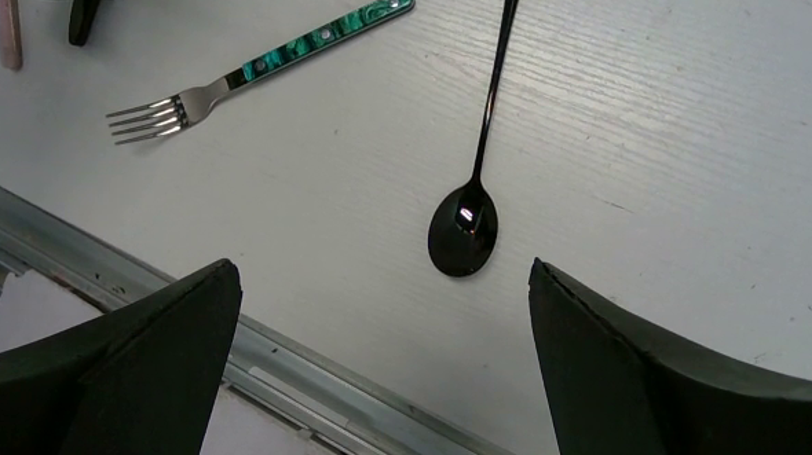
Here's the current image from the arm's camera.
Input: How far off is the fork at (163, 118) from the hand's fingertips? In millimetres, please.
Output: It's 278 millimetres.
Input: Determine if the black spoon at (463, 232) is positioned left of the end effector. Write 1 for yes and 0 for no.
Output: 0
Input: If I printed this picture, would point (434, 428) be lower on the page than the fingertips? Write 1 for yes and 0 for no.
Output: 1.
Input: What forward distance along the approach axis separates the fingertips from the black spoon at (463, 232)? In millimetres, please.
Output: Looks like 95 millimetres.
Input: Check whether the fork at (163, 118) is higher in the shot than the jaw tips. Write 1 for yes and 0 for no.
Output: 1.
